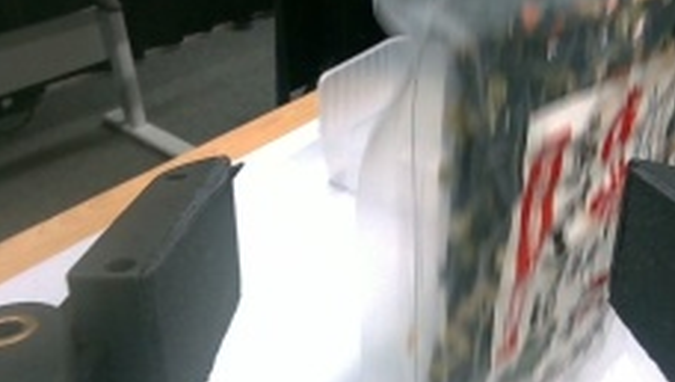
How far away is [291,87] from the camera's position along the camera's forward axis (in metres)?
1.643

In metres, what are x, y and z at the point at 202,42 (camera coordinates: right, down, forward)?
(-0.556, -0.616, 2.768)

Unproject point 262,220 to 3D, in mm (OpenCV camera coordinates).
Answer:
(-60, 24, 525)

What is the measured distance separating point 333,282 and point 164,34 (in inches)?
93.92

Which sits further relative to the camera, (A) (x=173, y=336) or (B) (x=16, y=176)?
(B) (x=16, y=176)

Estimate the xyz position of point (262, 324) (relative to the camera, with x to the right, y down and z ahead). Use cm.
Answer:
(-4.9, 8.8, 42.6)

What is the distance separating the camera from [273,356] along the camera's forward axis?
15.86 inches

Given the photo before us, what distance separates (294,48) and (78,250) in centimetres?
116.6

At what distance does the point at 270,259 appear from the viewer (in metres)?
0.483

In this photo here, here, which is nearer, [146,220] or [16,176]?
[146,220]

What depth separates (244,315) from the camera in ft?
1.424

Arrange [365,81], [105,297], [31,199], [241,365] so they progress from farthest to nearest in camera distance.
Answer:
[31,199] > [365,81] > [241,365] > [105,297]

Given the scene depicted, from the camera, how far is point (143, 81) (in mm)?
2430

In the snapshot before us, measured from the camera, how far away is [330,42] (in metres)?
1.559

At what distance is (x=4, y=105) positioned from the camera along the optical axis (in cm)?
213.2

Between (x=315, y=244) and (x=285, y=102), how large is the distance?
120.3 cm

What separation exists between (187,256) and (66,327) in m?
0.018

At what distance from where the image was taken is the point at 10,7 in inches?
79.32

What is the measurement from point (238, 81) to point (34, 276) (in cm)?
201.8

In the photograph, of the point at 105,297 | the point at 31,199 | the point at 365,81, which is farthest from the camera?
the point at 31,199

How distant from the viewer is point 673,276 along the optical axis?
8.8 cm

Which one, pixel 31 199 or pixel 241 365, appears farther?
pixel 31 199
